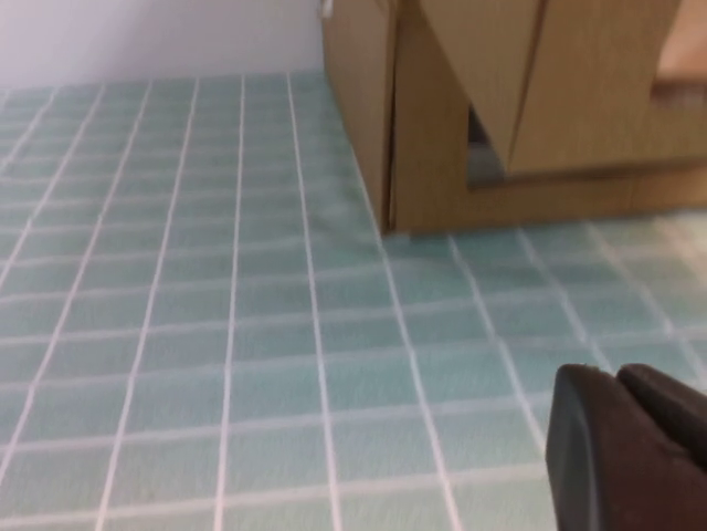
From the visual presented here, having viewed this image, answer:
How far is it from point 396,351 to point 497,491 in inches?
3.76

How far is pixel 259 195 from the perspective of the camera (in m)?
0.500

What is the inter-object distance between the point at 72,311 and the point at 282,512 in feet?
0.615

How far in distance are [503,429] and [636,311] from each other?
0.416ft

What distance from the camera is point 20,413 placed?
0.321 meters

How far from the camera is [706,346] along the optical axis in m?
0.357

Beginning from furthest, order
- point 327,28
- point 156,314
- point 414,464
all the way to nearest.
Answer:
point 327,28, point 156,314, point 414,464

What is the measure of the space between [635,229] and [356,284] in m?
0.198

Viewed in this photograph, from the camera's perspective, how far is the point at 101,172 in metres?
0.535

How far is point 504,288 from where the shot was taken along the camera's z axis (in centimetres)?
40.1

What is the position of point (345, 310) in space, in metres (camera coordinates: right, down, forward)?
(-0.001, 0.021, 0.384)

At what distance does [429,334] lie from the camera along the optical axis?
0.366 meters

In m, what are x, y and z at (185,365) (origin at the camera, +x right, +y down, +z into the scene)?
(-0.084, 0.047, 0.347)

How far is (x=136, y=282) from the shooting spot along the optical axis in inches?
16.08

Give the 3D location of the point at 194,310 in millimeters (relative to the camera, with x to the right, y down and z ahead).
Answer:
(-87, 21, 385)

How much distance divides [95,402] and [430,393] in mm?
163

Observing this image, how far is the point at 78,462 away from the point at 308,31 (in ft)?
1.761

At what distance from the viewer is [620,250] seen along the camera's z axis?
0.432 meters

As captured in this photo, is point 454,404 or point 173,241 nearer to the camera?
point 454,404

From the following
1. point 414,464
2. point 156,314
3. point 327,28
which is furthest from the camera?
point 327,28

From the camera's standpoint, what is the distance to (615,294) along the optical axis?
1.294ft

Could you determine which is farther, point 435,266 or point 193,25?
point 193,25

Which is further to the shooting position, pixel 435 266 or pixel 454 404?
pixel 435 266
